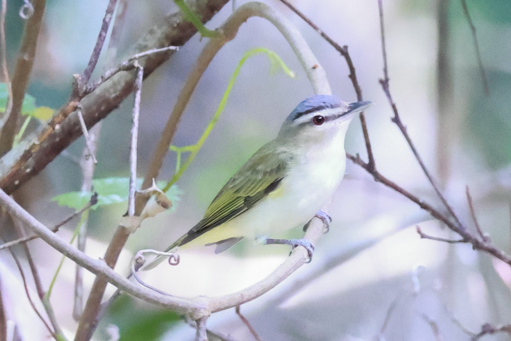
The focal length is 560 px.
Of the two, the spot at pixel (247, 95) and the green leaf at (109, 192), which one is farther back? The spot at pixel (247, 95).
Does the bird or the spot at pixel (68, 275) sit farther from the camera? The spot at pixel (68, 275).
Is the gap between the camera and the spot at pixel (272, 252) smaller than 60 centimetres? Yes.
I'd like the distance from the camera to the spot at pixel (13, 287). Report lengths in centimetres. 30.9 centimetres.
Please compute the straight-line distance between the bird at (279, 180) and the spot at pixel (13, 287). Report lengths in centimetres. 16.4 centimetres.
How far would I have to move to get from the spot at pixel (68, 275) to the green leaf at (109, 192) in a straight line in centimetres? 7.5 centimetres.
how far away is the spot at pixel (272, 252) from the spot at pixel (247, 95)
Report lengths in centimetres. 9.5 centimetres.
